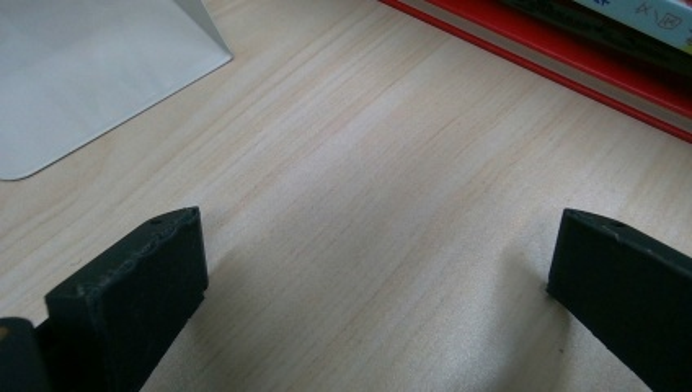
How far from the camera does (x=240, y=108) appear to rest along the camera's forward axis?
123mm

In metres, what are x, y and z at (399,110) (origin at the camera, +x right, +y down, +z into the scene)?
(0.018, -0.030, 0.123)

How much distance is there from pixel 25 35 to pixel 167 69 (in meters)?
0.062

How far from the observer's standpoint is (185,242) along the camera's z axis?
0.237 ft

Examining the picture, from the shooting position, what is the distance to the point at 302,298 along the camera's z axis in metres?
0.095

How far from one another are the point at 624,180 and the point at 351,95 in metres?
0.092

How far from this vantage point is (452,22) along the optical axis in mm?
137

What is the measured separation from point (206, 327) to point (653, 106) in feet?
0.499

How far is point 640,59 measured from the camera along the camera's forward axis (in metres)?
0.119

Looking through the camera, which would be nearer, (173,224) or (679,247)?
(173,224)

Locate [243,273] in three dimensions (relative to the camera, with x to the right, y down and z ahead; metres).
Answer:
(-0.028, 0.021, 0.097)

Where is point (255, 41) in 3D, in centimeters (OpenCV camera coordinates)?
(-3.6, -6.1, 13.8)

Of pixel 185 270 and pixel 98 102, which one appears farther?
pixel 98 102

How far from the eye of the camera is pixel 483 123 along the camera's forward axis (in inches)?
4.75

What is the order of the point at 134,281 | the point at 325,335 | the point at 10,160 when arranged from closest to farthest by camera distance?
the point at 134,281 < the point at 325,335 < the point at 10,160

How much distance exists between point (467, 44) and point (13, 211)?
16.4 cm

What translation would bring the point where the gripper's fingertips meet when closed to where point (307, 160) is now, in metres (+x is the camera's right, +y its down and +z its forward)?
(-0.022, -0.019, 0.000)

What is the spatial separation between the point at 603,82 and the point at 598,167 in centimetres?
3.0

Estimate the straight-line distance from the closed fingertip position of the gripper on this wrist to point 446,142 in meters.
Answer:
0.035

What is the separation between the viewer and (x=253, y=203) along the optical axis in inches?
4.22

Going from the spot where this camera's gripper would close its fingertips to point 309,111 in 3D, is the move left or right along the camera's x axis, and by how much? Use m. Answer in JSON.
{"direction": "left", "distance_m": 0.022}

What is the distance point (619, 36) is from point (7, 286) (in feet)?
0.658

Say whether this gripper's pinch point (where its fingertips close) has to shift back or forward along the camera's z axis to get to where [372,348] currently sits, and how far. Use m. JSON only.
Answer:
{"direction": "back", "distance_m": 0.025}

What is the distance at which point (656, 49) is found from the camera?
0.373 feet

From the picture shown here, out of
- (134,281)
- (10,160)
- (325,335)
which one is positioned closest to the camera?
(134,281)

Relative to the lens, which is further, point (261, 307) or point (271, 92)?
point (271, 92)

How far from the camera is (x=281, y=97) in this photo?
0.126 meters
